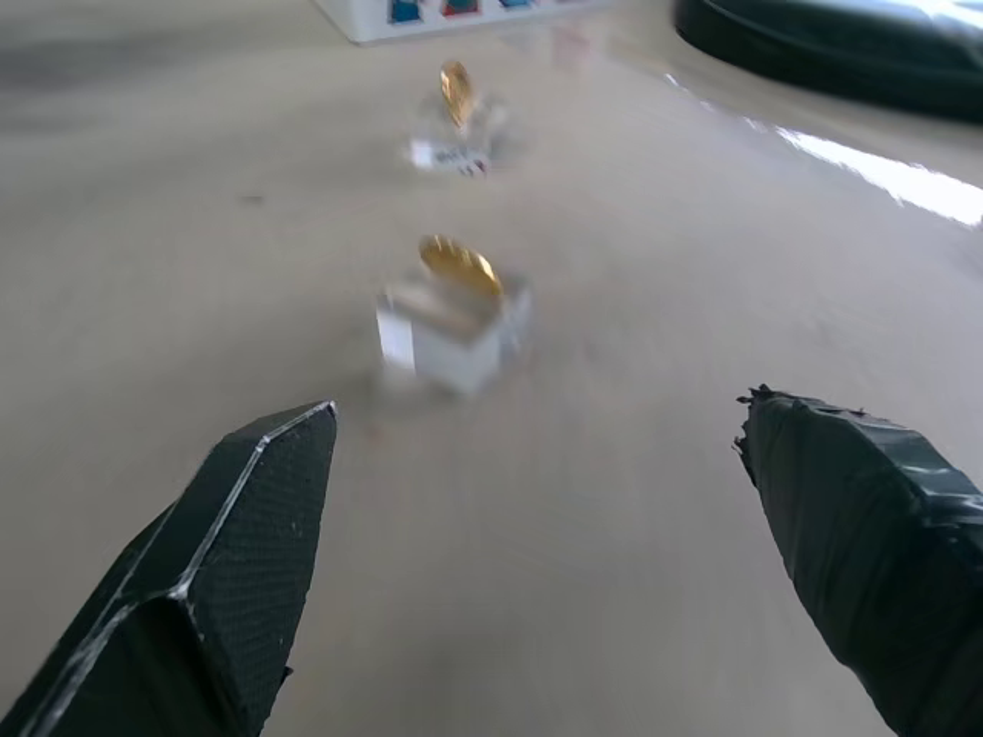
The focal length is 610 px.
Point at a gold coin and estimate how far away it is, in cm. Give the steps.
Location: (458, 264)
Endpoints: (420, 246), (499, 280)
Apparent span = sqrt((499 - 420)^2 + (280 - 246)^2) = 86 px
Real span: about 2.7 cm
Distance = focal length * real span / apparent span = 610 * 2.7 / 86 = 19.2 cm
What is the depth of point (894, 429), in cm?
7.6
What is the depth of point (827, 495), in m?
0.079
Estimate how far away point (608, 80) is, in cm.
35.4
